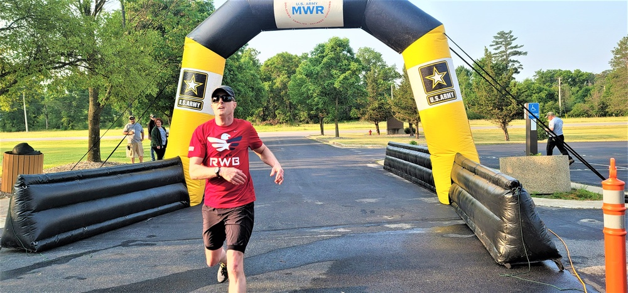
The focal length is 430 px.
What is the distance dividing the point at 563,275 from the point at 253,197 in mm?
3179

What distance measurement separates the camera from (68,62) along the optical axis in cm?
1232

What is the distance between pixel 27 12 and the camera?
34.1 feet

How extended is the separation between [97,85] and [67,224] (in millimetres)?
8953

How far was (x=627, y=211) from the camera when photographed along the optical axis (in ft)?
23.7

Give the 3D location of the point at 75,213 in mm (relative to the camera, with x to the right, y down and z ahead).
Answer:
(-3446, 969, 6145)

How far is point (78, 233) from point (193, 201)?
9.61ft

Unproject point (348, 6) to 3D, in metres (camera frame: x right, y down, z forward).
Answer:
(0.71, -2.91, 8.84)

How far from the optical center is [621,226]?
328 centimetres

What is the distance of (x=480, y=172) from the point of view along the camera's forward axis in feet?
19.6

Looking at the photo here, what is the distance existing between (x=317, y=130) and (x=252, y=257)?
5957 centimetres

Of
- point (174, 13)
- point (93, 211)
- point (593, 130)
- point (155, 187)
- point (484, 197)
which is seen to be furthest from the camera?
point (593, 130)

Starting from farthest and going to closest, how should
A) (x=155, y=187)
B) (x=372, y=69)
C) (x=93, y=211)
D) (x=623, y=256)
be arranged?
(x=372, y=69) → (x=155, y=187) → (x=93, y=211) → (x=623, y=256)

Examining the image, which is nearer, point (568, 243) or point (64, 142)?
point (568, 243)

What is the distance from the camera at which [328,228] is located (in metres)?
6.61

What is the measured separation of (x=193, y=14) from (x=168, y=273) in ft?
78.0

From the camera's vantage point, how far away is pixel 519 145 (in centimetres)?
2652

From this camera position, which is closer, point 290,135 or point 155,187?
point 155,187

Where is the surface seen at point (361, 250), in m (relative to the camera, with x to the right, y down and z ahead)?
(0.60, 1.31, 5.39)

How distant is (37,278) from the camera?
4562 mm

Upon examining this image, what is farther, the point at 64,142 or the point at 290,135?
the point at 290,135

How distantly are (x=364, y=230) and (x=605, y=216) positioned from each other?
11.5ft

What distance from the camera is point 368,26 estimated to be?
905 centimetres
